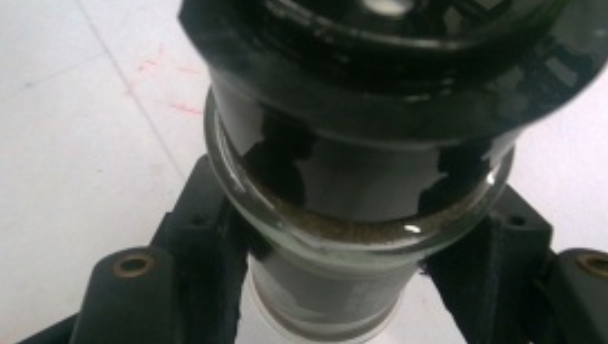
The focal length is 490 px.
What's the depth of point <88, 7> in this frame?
10.5 in

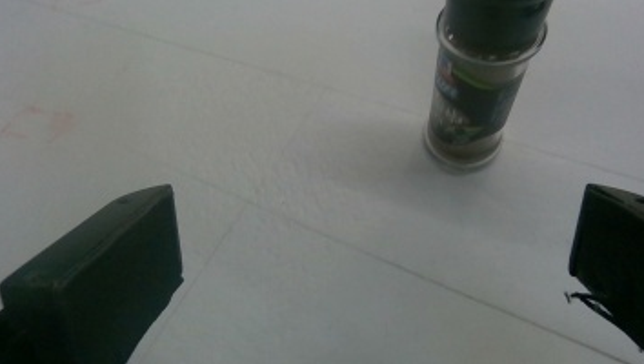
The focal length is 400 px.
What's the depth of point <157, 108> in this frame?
10.5 in

